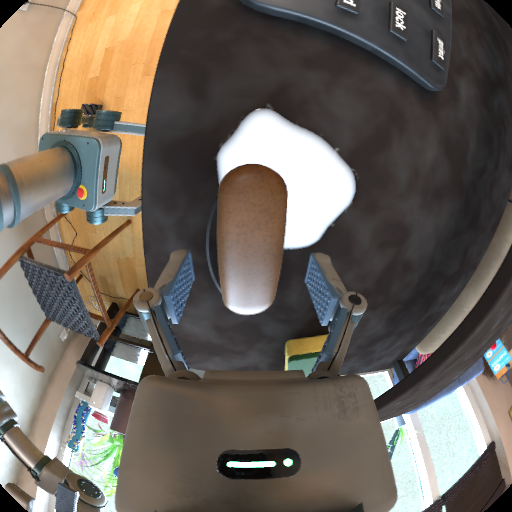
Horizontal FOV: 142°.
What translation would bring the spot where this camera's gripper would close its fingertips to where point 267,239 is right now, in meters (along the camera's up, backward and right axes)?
(0.021, -0.001, 0.011)

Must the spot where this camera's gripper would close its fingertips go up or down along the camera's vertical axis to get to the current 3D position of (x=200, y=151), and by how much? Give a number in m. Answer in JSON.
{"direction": "up", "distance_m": 0.085}

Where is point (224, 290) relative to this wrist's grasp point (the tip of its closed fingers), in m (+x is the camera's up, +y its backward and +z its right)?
(-0.017, -0.026, -0.021)

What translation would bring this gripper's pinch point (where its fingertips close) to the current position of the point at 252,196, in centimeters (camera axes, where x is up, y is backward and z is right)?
(4.6, 1.5, 0.1)

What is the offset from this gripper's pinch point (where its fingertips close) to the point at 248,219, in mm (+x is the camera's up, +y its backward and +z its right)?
(33, 8, -1)

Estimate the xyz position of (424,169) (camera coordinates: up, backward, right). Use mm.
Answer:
(79, -134, 155)

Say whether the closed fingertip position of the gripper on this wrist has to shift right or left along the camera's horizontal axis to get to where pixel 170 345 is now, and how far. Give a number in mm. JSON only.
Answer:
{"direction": "left", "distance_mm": 30}

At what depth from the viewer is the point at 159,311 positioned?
86 millimetres

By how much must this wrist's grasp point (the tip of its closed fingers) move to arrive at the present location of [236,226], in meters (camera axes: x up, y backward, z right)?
(0.029, 0.007, -0.009)

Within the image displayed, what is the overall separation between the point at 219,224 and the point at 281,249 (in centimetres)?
4.7

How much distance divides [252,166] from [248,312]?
0.388 ft

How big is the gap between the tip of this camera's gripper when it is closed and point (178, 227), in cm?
7.4

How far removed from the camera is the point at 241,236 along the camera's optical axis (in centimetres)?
13.3

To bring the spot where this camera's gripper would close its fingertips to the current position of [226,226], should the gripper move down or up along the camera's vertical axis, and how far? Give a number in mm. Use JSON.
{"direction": "up", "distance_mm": 29}

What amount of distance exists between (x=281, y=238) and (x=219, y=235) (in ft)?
0.140

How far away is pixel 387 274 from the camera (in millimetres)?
196

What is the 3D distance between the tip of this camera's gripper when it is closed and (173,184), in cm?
8.8

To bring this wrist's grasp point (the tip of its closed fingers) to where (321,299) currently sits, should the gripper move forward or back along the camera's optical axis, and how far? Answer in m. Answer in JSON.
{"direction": "back", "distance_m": 0.021}

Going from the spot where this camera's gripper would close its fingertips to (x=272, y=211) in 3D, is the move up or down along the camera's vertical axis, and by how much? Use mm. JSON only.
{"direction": "up", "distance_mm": 38}

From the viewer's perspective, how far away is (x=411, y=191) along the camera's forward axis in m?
0.146
